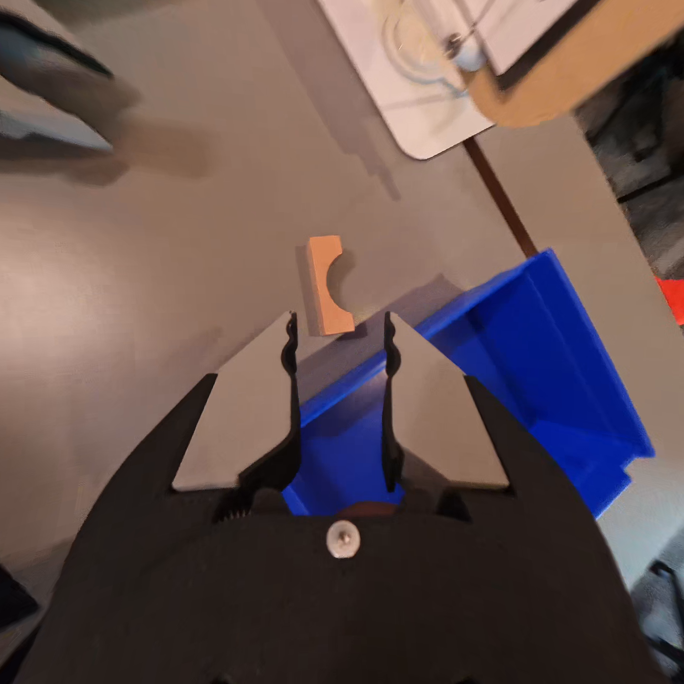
Distance of the blue bin seen at (537, 355) from the lens? Round it. 12 in or so.
The blue bin seen at (537, 355) from the grey table seen at (148, 296), distance? Round it. It comes to 15 in.
More than 4.1 in between the camera and the grey table seen at (148, 296)? Yes or no? yes
What distance separates the spot at (501, 298) from the camera? Round it. Around 12 in.
Which is nearer to the camera, would you say: the spot at (96, 535) or the spot at (405, 280)? That would be the spot at (96, 535).
Judging from the image, how far is the spot at (104, 409) from the spot at (405, 280)? Round it. The distance is about 12 in.
